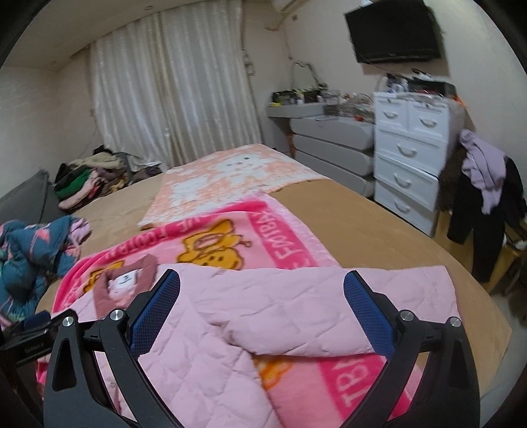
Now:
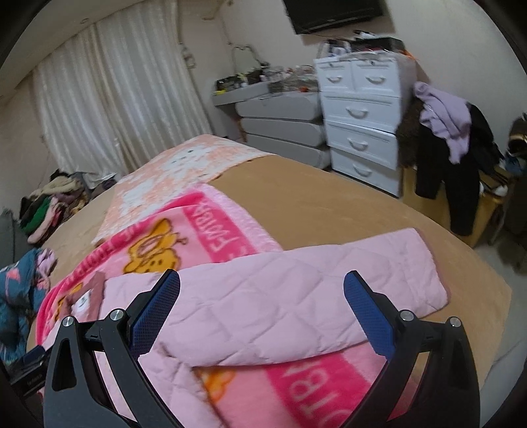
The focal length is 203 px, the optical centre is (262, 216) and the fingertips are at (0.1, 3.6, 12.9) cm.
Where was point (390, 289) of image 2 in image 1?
[421, 309]
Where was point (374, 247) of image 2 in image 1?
[414, 276]
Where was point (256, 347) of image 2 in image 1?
[320, 341]
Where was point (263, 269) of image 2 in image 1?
[327, 280]
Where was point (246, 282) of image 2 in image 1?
[313, 289]
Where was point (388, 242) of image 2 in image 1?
[424, 274]
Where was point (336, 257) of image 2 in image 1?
[384, 279]
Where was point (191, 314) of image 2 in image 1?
[264, 309]
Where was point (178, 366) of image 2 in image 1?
[240, 354]
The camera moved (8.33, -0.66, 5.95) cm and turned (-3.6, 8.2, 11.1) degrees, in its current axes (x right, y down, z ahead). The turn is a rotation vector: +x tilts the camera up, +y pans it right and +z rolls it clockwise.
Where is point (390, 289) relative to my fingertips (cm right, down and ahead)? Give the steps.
Match in image 1: (421, 309)
Lens distortion: too large to triangulate
Depth ≈ 21.2 cm
Right of the camera ≈ 16.6 cm
Down from the camera ≈ 9.4 cm
Offset = (right, down, depth) − fingertips = (16.6, 9.4, 21.2) − (0.1, 3.6, 12.9) = (16.5, 5.8, 8.3) cm
Between the fingers? no
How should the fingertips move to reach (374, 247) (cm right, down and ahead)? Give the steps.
Match in image 1: (414, 276)
Lens distortion: too large to triangulate
Depth ≈ 27.6 cm
Right of the camera ≈ 17.4 cm
Down from the camera ≈ 4.8 cm
Offset = (right, down, depth) − fingertips = (17.4, 4.8, 27.6) − (0.1, 3.6, 12.9) = (17.3, 1.2, 14.7) cm
Between the fingers? no
